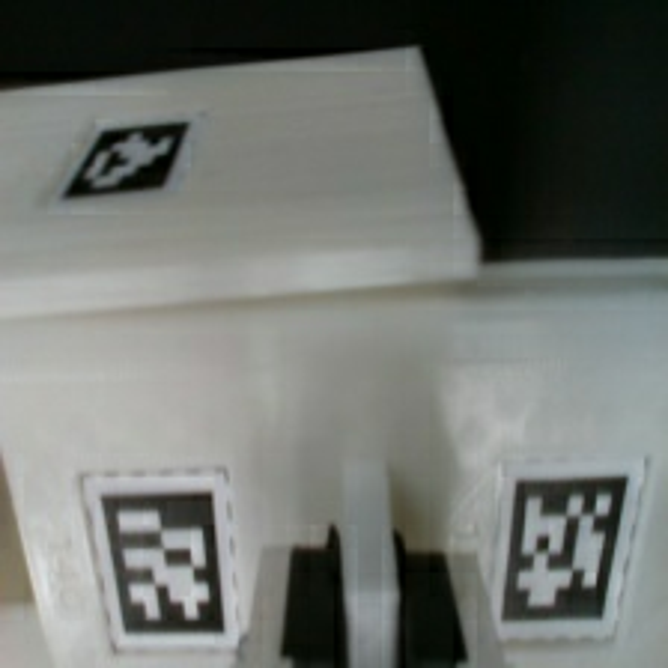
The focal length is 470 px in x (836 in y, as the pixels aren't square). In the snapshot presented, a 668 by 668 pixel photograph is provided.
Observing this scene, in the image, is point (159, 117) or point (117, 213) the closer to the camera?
point (117, 213)

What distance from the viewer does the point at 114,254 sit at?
7.7 cm

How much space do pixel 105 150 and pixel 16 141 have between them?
0.024 m

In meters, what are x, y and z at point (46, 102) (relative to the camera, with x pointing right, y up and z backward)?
(-0.072, 0.031, -0.116)

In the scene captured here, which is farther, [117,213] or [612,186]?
[612,186]

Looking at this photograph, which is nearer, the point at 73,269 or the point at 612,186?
the point at 73,269

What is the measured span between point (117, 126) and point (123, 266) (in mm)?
38

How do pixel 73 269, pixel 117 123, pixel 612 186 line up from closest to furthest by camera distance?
1. pixel 73 269
2. pixel 117 123
3. pixel 612 186

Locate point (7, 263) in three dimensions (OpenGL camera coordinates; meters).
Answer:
(-0.054, 0.006, -0.077)

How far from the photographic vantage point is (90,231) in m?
0.081

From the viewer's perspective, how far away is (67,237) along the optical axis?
8.1cm

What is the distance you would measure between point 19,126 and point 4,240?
36 millimetres

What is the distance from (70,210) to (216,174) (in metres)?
0.026

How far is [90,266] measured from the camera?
75 mm

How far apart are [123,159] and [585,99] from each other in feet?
0.366

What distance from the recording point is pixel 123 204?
0.085m

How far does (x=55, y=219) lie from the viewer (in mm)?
84

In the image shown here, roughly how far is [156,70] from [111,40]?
0.038 ft

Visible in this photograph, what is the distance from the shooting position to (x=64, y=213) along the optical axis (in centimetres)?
8.5

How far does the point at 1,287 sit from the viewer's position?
0.076 metres

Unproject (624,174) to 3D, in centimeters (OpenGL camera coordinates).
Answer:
(7.7, 2.3, -12.8)

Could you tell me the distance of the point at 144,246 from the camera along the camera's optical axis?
7.8 cm

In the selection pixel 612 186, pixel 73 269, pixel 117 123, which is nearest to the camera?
pixel 73 269
